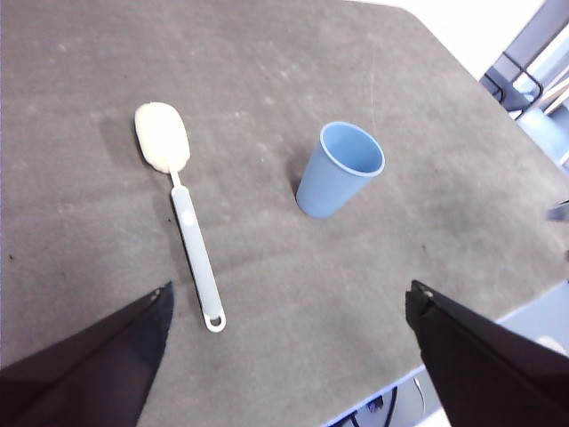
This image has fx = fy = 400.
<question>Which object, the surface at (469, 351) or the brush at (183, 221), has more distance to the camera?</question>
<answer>the brush at (183, 221)</answer>
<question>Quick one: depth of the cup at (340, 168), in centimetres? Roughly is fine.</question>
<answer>43 centimetres</answer>
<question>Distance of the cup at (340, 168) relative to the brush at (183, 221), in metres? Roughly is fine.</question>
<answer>0.18 metres</answer>
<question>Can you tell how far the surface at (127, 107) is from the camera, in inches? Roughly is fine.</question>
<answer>21 inches</answer>
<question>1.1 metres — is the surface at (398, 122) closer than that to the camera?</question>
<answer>yes</answer>
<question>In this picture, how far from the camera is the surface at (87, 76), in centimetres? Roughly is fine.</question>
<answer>52 centimetres</answer>
